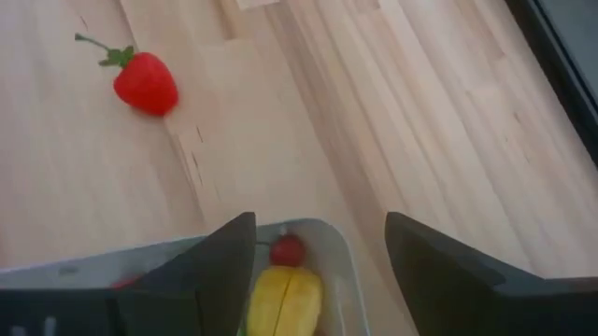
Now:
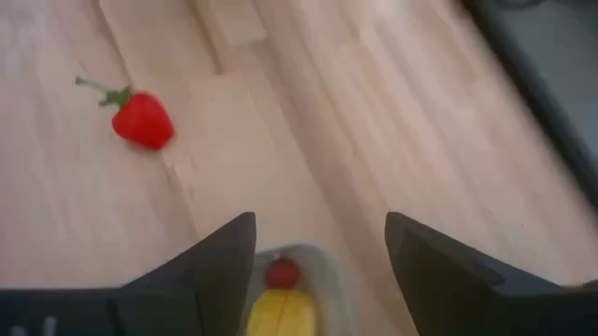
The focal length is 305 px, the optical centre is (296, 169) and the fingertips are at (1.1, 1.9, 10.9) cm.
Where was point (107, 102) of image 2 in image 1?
[109, 62]
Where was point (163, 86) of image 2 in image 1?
[168, 48]
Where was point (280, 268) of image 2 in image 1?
[286, 244]
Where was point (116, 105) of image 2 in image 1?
[118, 66]
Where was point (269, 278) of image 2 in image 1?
[274, 255]
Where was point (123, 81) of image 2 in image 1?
[126, 39]
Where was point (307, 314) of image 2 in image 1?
[313, 294]
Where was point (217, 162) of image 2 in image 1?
[224, 134]
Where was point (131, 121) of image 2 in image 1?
[134, 85]
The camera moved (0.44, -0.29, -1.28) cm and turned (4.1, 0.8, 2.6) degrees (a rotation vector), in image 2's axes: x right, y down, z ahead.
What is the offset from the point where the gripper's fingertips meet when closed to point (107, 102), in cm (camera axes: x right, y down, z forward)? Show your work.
Same point in image 1: (109, 62)
Lens distortion: small
With the camera's turn undone = (109, 62) rotated by (-4.1, -0.8, -2.6) degrees = (103, 94)
Shift in y = 94 − 102 = -8 px, too small to triangulate
Estimated depth ≈ 23.2 cm
Right of the camera ≈ -14.5 cm
Down from the camera ≈ -5.2 cm
From the fingertips = (right, down, depth) − fingertips = (-14.5, -5.2, 23.2) − (1.1, 1.9, 10.9) = (-15.6, -7.1, 12.3) cm
Between the fingers? no
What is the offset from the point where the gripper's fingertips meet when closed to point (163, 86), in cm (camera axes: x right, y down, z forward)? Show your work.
Same point in image 1: (168, 48)
Lens distortion: small
With the camera's turn undone = (168, 48) rotated by (-4.1, -0.8, -2.6) degrees = (161, 78)
Shift in y = 78 − 86 = -8 px, too small to triangulate
Estimated depth ≈ 26.7 cm
Right of the camera = (x − centre x) × depth / focal length = (163 − 296) × 26.7 / 305 = -11.6 cm
Down from the camera = (y − centre y) × depth / focal length = (86 − 169) × 26.7 / 305 = -7.3 cm
From the fingertips = (right, down, depth) − fingertips = (-11.6, -7.3, 26.7) − (1.1, 1.9, 10.9) = (-12.7, -9.2, 15.8) cm
Between the fingers? no
